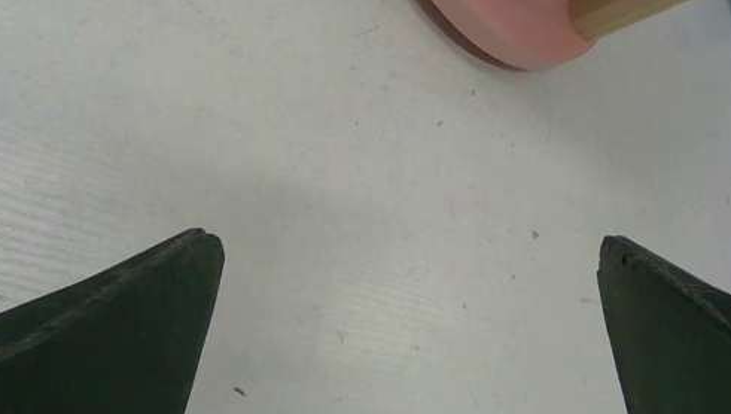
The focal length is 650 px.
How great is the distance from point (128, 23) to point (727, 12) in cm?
56.7

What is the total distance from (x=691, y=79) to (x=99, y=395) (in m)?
0.53

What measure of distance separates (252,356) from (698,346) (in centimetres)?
18.3

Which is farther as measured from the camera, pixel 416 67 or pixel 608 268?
pixel 416 67

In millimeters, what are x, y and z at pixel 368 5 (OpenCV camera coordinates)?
(2, -99, 311)

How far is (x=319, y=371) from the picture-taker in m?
0.26

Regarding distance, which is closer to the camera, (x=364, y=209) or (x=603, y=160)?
(x=364, y=209)

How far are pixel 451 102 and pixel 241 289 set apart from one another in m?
0.15

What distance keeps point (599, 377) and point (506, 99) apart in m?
0.17

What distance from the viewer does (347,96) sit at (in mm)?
293

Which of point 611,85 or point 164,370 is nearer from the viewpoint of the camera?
point 164,370

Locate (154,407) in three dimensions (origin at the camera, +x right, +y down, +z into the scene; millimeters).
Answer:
(-38, 36, 122)

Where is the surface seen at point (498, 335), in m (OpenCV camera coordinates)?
(0.067, 0.065, 0.323)

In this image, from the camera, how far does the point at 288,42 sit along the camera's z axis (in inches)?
11.02

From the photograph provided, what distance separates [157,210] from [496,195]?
178 mm

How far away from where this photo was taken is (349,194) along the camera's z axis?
0.935 ft

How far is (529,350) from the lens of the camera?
0.33 m

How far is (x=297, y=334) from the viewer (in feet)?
0.85

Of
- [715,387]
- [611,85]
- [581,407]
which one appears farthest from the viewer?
[611,85]

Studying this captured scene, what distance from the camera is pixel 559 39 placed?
35.4cm

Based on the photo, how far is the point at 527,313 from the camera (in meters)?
0.34

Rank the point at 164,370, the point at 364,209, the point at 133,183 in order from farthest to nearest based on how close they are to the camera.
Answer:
1. the point at 364,209
2. the point at 133,183
3. the point at 164,370

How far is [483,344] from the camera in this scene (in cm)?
31.6
